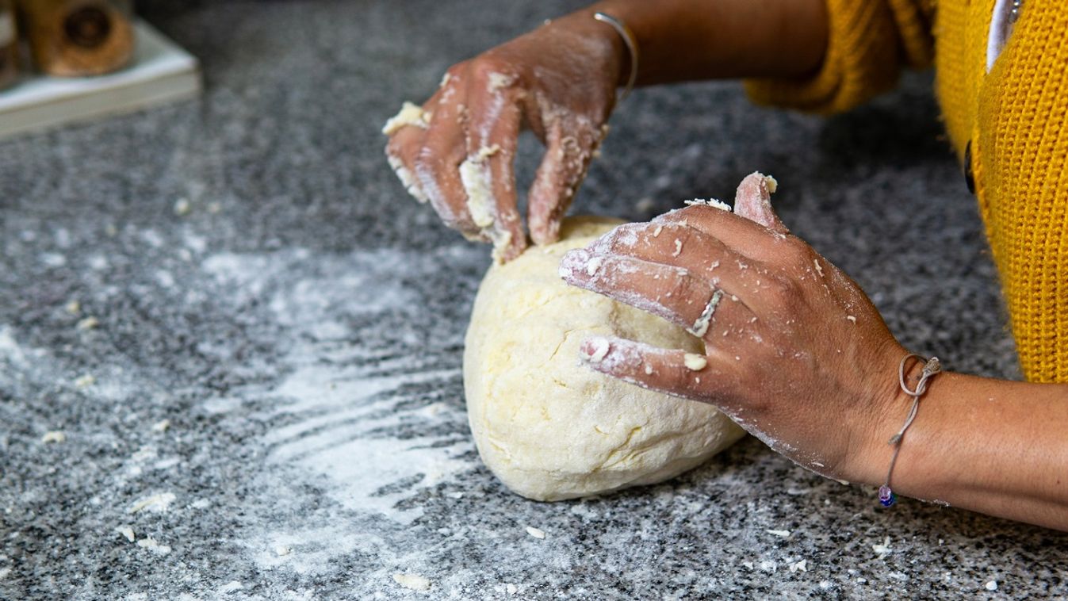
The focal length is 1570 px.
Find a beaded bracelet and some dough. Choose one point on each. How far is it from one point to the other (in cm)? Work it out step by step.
Beaded bracelet: pixel (916, 396), depth ~ 72.0 cm
Dough: pixel (566, 396), depth ~ 79.0 cm
Gap across the image ~ 15.9 cm
Depth gap = 79.0 - 72.0 = 7.0 cm
Total distance = sqrt(gap across the image**2 + depth gap**2) = sqrt(15.9**2 + 7.0**2) = 17.4 cm
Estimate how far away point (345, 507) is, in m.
0.82
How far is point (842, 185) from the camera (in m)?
1.11
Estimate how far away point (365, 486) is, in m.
0.83
